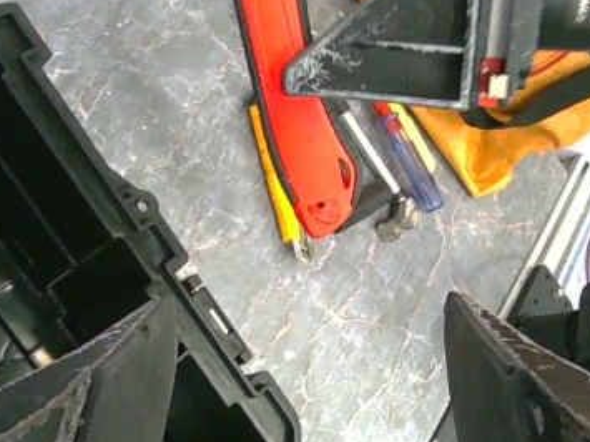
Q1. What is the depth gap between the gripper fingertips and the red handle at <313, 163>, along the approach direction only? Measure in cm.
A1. The axial distance from the jaws to the red handle at <313, 163> is 13.9 cm.

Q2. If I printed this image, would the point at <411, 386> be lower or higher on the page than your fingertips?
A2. The point at <411, 386> is lower in the image.

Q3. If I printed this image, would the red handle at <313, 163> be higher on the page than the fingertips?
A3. Yes.

